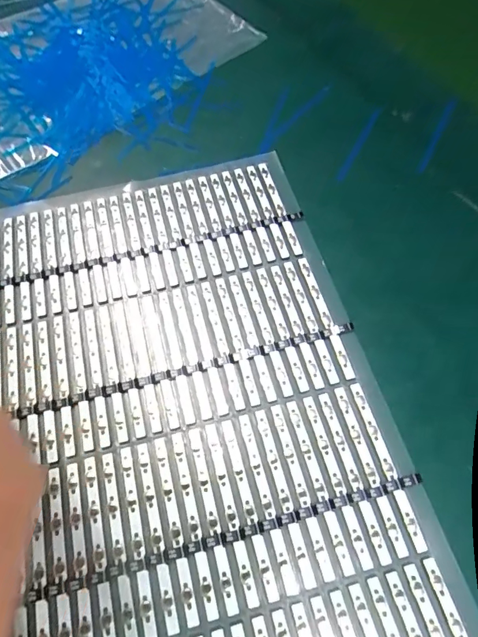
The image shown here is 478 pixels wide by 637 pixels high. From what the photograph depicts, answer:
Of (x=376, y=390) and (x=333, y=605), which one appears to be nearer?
(x=333, y=605)

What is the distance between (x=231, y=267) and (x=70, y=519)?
119mm

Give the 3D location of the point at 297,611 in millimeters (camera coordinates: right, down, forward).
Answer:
(19, 94, 136)

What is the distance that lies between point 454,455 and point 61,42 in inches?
12.85

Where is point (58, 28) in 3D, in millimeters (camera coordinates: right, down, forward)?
(-121, -194, 284)

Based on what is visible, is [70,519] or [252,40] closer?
[70,519]

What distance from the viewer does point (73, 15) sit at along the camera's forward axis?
0.292 meters

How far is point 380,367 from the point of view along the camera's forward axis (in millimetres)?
173

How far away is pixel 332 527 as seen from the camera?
0.481ft

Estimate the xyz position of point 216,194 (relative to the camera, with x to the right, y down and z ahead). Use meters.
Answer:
(-0.011, -0.063, 0.215)

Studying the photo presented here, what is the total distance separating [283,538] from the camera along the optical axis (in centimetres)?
14.5

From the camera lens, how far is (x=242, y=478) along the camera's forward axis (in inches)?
6.04

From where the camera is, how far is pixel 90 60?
0.883ft

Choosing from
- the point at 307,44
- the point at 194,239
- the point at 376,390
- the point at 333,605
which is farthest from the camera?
the point at 307,44

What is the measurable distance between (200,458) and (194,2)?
0.990ft

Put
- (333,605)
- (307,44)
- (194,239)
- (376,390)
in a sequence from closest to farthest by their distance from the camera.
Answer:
(333,605), (376,390), (194,239), (307,44)

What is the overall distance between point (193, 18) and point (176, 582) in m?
0.327

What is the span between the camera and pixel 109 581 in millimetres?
139

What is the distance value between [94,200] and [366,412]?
0.163 meters

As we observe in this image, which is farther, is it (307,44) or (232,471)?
(307,44)

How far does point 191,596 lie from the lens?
13.8 cm

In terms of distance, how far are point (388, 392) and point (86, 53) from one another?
27.3cm

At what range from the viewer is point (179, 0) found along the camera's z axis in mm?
291
